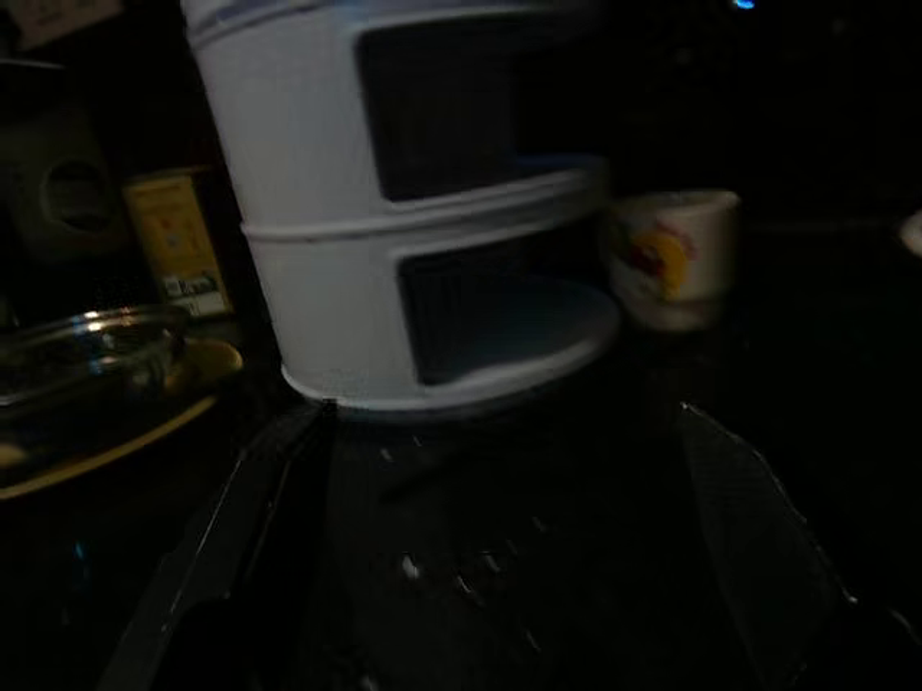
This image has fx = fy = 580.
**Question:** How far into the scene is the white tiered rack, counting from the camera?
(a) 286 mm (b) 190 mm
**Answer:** a

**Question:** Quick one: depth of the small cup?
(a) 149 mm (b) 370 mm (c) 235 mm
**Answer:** b

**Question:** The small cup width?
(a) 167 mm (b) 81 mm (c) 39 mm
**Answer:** b

